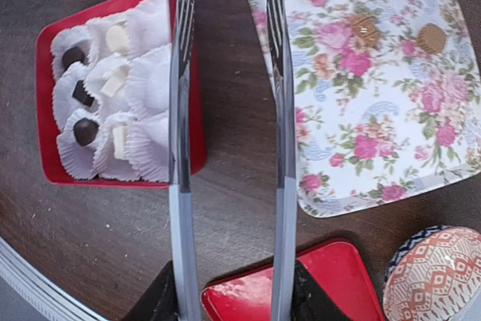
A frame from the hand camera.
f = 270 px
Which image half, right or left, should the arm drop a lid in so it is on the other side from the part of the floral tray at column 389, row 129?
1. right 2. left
2. left
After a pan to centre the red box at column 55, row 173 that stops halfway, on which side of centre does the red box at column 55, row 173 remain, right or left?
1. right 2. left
2. left
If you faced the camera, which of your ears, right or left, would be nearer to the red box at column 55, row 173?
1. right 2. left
1. right
